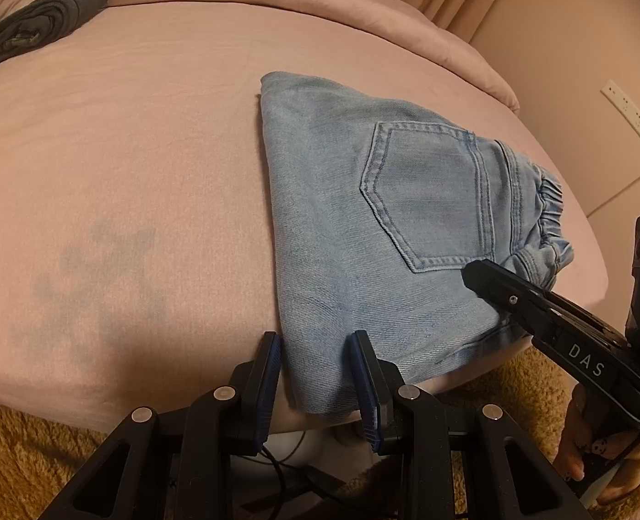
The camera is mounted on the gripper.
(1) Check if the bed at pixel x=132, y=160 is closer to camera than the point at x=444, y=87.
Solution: yes
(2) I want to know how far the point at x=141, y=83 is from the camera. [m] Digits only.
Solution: 0.165
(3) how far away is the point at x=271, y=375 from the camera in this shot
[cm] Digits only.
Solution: 9.0
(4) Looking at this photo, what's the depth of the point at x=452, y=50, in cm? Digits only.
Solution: 54.2
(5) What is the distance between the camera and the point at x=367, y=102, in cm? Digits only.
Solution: 15.9
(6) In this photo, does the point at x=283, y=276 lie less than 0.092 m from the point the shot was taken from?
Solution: no
